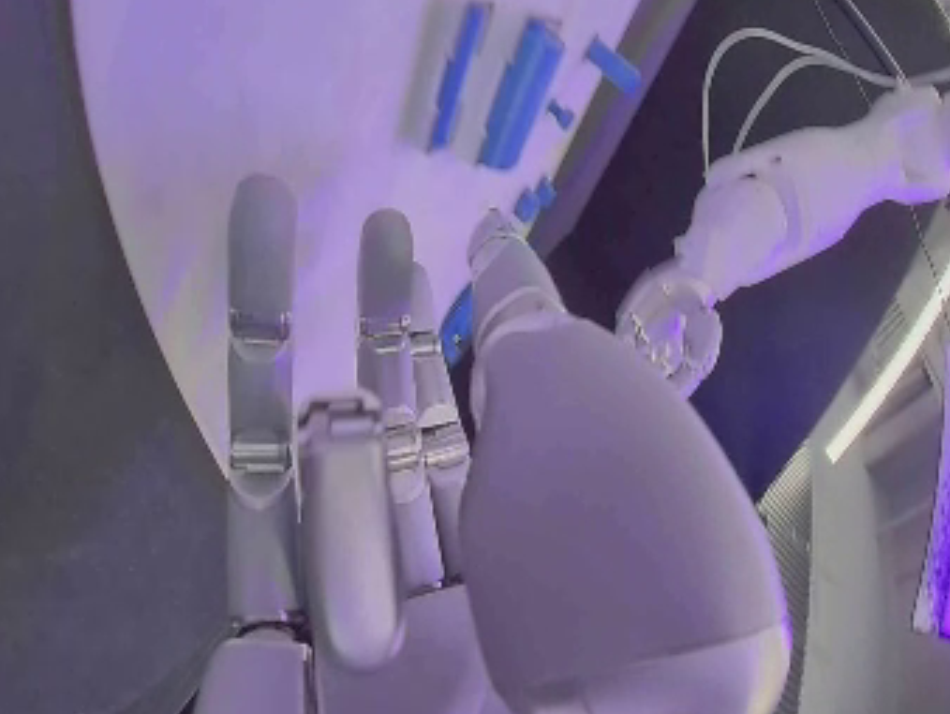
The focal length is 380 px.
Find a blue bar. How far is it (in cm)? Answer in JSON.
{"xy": [521, 96], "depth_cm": 15.7}
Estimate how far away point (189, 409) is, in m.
0.117
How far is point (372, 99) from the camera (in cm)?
11.8
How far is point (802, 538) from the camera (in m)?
1.441
